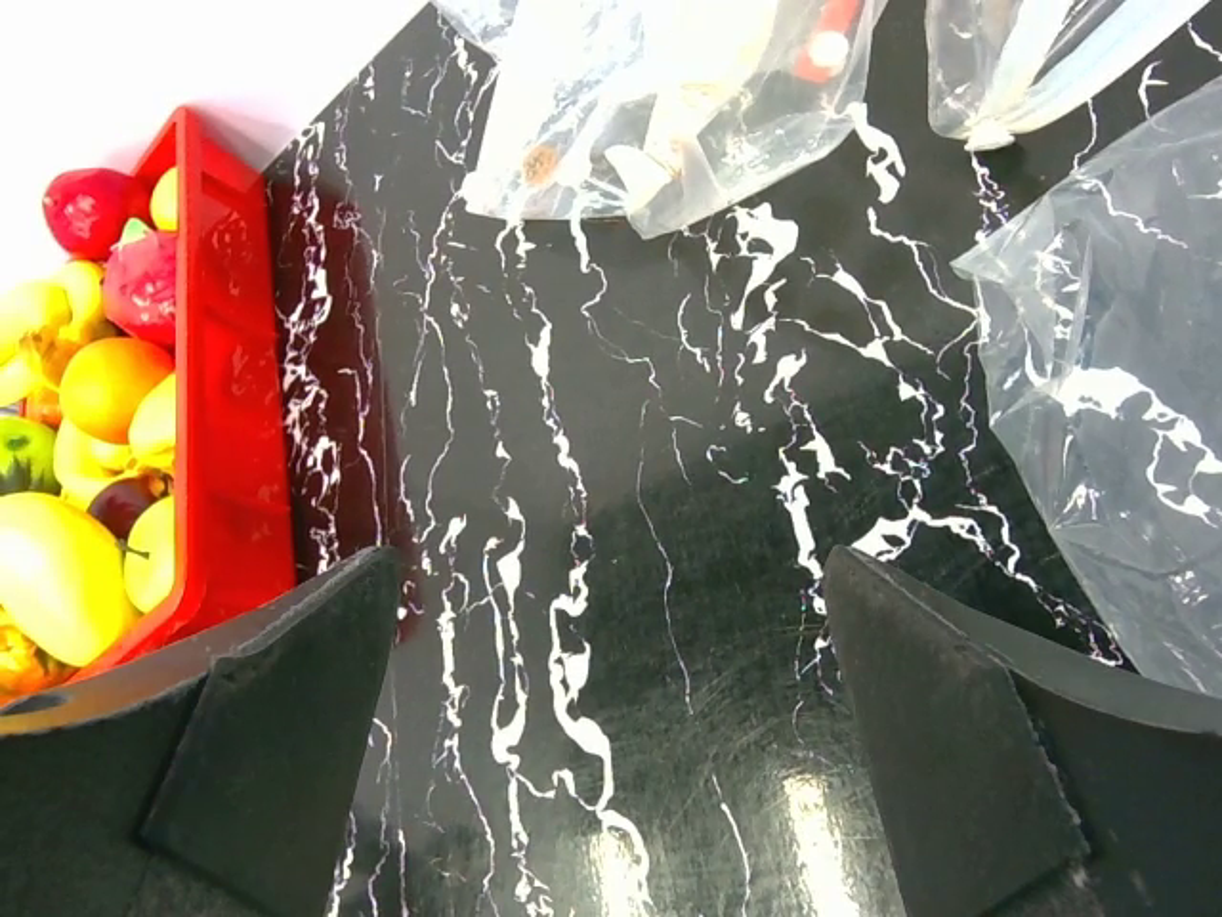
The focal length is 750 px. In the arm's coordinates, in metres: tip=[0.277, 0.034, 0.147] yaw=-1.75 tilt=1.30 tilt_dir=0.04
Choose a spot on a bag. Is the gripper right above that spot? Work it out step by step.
Bag: pixel (1100, 285)
Spot straight below the gripper: (858, 634)
Offset right in the picture ≈ 0.091 m
Offset up in the picture ≈ 0.099 m
Picture right, in the arm's axes = (cos(yaw), sin(yaw)) = (cos(-1.75), sin(-1.75)) = (-0.178, -0.984)
Picture up, in the arm's axes = (-sin(yaw), cos(yaw)) = (0.984, -0.178)
Move = offset right × picture right + offset up × picture up = 0.091 × (-0.178, -0.984) + 0.099 × (0.984, -0.178) = (0.081, -0.107) m
New position = tip + move = (0.277, 0.034) + (0.081, -0.107) = (0.358, -0.073) m
Distance to move = √(0.081² + (-0.107)²) = 0.134 m
Lined up (within 0.02 m)? 0.134 ≥ 0.02, so no
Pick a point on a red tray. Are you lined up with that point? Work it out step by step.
Red tray: pixel (231, 467)
Spot straight below the gripper: (858, 634)
Offset right in the picture ≈ -0.355 m
Offset up in the picture ≈ 0.124 m
Picture right, in the arm's axes = (cos(yaw), sin(yaw)) = (cos(-1.75), sin(-1.75)) = (-0.178, -0.984)
Picture up, in the arm's axes = (-sin(yaw), cos(yaw)) = (0.984, -0.178)
Move = offset right × picture right + offset up × picture up = -0.355 × (-0.178, -0.984) + 0.124 × (0.984, -0.178) = (0.185, 0.327) m
New position = tip + move = (0.277, 0.034) + (0.185, 0.327) = (0.462, 0.361) m
Distance to move = √(0.185² + 0.327²) = 0.376 m
Lined up (within 0.02 m)? 0.376 ≥ 0.02, so no
